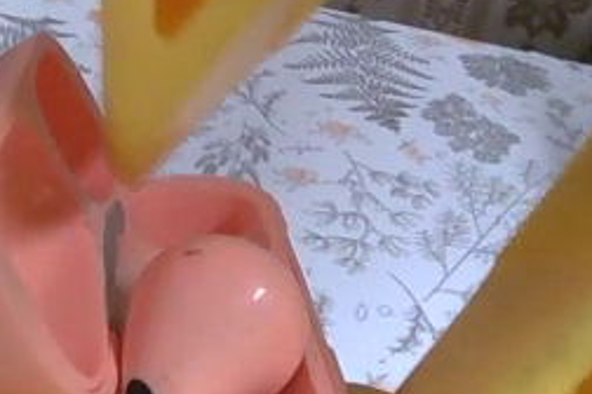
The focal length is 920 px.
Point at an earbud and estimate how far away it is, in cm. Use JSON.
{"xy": [217, 322], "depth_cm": 7.1}
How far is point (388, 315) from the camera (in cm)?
40.1
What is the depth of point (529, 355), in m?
0.062
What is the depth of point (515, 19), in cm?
70.9
